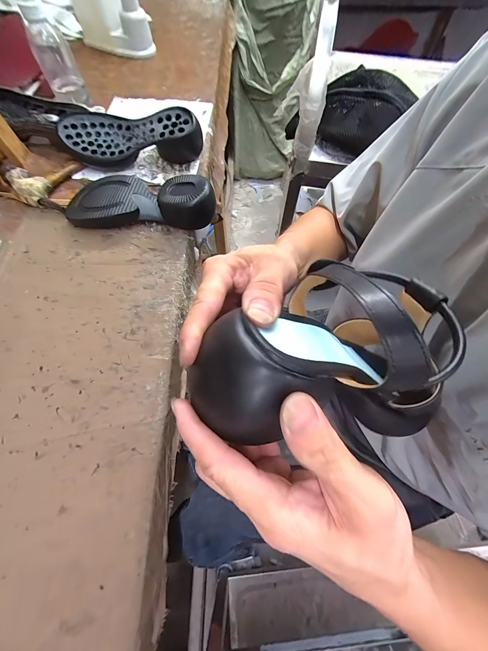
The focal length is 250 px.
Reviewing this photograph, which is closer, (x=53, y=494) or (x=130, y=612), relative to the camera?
(x=130, y=612)

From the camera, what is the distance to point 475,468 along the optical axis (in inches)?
8.07

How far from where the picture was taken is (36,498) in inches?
10.80

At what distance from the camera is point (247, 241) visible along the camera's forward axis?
1.298m

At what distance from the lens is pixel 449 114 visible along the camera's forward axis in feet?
0.645

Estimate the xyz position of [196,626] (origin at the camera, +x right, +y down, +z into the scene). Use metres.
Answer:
(-0.119, 0.754, 0.629)

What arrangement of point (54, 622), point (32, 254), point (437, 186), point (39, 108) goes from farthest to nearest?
point (39, 108), point (32, 254), point (54, 622), point (437, 186)

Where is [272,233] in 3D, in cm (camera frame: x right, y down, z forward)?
(14.7, -48.2, 131.5)

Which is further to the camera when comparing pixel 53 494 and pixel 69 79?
pixel 69 79

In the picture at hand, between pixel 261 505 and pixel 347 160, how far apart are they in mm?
558

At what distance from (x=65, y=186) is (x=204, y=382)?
546 mm

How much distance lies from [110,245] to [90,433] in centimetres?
29.4

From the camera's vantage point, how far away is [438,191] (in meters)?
0.209

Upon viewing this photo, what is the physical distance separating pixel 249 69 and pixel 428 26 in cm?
145.4

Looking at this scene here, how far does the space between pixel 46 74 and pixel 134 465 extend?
81.2 cm

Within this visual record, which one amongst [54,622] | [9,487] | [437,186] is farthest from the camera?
[9,487]

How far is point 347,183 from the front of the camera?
320 mm

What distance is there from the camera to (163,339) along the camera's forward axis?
1.156 feet

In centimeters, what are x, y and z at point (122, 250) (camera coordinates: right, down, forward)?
(-20.2, -12.5, 41.9)

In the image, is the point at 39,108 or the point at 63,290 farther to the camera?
the point at 39,108

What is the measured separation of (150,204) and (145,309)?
0.192 m

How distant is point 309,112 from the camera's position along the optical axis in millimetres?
406

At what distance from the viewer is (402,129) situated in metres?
0.234
